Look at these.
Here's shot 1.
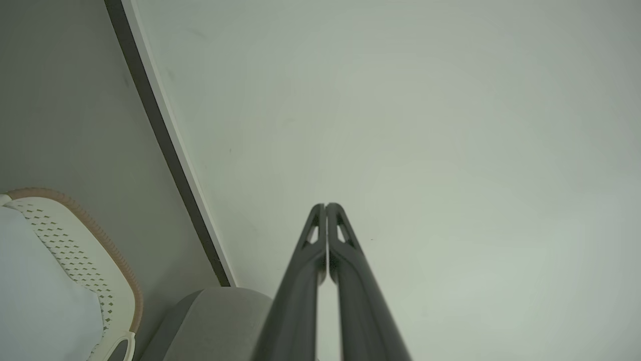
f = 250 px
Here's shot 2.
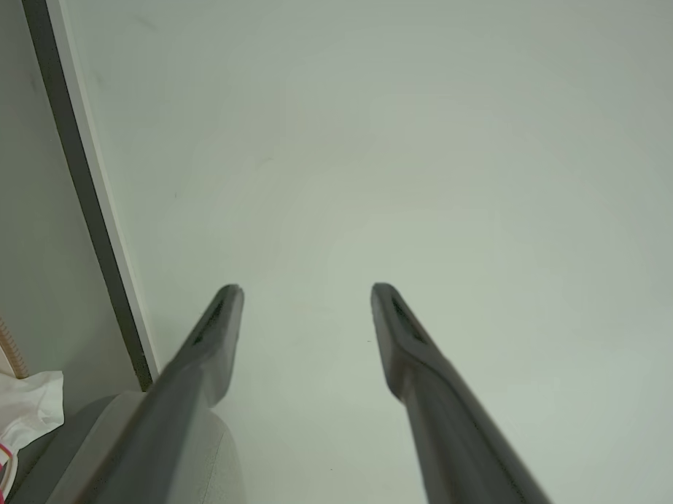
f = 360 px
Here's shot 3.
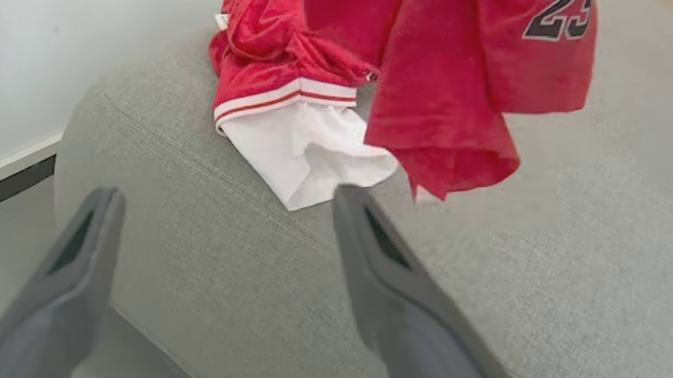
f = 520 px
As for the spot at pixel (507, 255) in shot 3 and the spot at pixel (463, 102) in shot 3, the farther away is the spot at pixel (507, 255) in shot 3.
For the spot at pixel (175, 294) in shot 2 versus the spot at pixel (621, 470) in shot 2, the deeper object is the spot at pixel (621, 470) in shot 2.
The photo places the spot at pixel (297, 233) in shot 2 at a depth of 69.5 cm.
